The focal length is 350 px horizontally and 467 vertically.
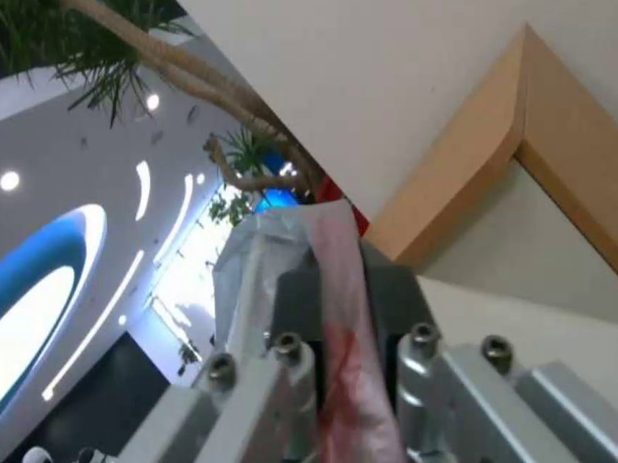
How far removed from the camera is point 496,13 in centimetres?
54.6

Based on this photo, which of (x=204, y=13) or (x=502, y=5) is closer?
(x=502, y=5)

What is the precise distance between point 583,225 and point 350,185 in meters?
0.53

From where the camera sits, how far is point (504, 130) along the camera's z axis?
0.30 m

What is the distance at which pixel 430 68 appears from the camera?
2.044 feet

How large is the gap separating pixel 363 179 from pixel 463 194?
47.7cm

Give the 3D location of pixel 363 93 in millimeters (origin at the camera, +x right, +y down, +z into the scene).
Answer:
(109, -208, 699)

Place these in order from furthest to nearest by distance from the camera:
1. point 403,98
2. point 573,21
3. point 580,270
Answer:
point 403,98 → point 573,21 → point 580,270

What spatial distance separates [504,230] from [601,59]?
364 mm

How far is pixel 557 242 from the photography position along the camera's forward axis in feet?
1.02

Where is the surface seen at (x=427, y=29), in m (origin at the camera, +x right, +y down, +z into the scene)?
(0.206, -0.263, 0.600)

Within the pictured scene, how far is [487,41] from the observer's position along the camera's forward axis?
56.7 cm

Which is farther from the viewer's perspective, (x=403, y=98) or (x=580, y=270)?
(x=403, y=98)

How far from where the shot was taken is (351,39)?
0.67 m

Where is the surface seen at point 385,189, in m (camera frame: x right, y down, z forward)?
(0.168, -0.069, 0.764)

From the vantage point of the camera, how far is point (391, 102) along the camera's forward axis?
679mm

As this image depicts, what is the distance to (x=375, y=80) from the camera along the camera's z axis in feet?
2.22

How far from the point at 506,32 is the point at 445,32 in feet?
0.30

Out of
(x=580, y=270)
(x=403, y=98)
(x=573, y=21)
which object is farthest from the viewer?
(x=403, y=98)

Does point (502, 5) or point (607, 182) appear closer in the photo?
point (607, 182)

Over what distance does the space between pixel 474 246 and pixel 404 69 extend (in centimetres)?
38.0

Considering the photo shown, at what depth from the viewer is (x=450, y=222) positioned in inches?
12.90

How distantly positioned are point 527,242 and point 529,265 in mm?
20
